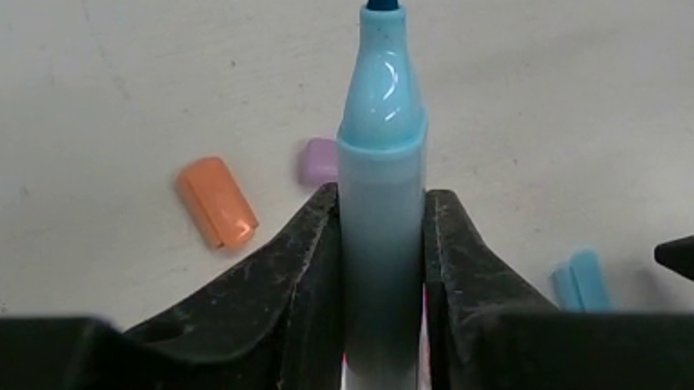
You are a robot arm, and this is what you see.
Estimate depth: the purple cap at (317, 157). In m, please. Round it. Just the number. 0.34
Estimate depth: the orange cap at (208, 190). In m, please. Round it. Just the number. 0.33
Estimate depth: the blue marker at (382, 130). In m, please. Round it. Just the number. 0.11
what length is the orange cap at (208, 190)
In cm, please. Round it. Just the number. 4
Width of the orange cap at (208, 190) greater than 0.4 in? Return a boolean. true
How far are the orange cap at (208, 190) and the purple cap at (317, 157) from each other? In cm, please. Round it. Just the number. 5
